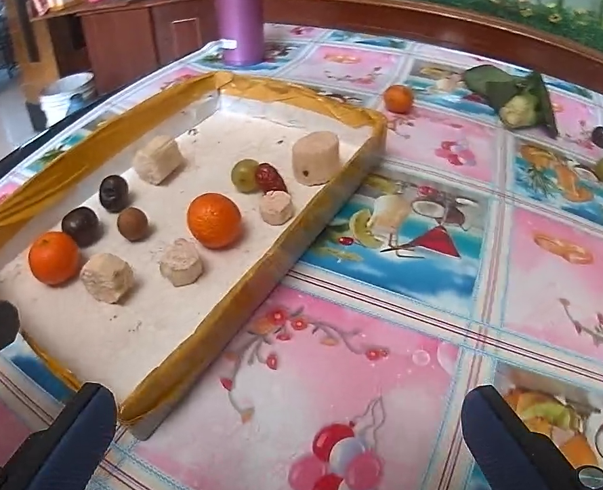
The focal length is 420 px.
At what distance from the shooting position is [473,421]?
0.093m

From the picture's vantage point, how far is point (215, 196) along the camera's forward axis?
25.4 centimetres

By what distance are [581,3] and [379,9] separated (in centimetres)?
68.3

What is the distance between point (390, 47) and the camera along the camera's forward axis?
0.564m

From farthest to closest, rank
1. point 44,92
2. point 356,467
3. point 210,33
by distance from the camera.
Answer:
point 44,92, point 210,33, point 356,467

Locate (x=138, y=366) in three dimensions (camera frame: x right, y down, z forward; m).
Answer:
(-0.084, 0.062, 0.197)

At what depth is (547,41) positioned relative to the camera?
98.7 centimetres

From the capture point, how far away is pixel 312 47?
1.920 feet

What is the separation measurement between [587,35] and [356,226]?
1.276 metres

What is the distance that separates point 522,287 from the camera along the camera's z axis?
0.242 meters

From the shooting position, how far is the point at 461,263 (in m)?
0.258

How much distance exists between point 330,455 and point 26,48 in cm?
253.1

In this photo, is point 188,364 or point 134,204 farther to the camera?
point 134,204

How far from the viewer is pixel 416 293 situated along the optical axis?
0.240 metres

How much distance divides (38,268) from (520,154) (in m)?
0.423

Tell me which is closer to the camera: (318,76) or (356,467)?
(356,467)

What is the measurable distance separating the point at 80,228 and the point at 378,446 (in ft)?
0.749

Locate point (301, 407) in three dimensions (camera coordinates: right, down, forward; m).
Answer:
(0.000, 0.076, 0.185)

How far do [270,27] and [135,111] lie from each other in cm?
44.2

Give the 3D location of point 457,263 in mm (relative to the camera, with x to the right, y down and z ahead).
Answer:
(102, 11, 258)

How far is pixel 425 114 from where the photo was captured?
426 mm

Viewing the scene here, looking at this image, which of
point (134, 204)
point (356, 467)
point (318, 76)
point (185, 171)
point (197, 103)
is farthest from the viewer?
point (318, 76)
